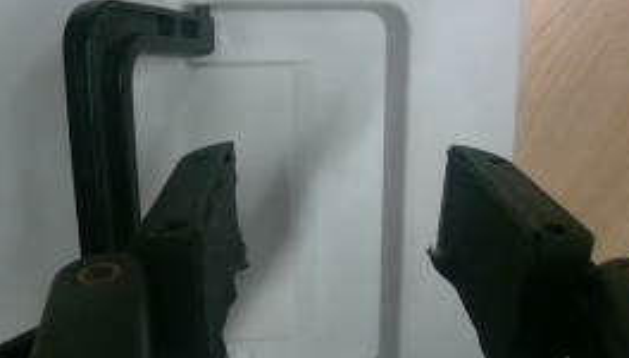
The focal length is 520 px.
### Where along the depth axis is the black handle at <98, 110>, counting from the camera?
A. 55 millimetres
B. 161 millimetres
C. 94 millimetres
C. 94 millimetres

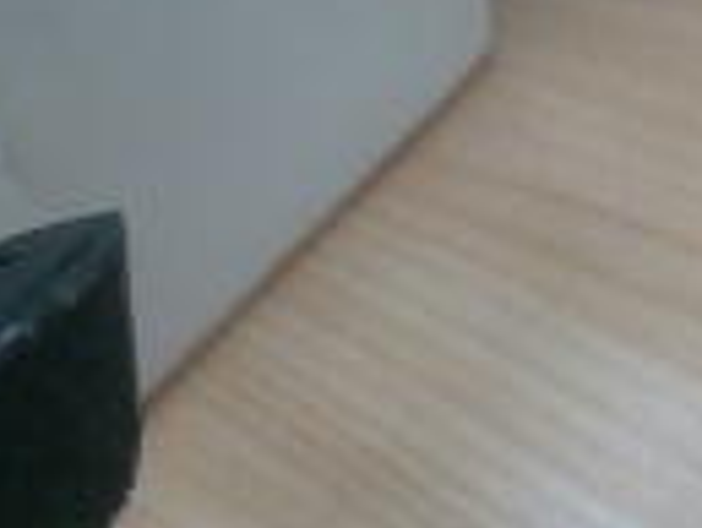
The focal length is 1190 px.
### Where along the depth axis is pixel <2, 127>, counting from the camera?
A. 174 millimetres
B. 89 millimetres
A. 174 millimetres

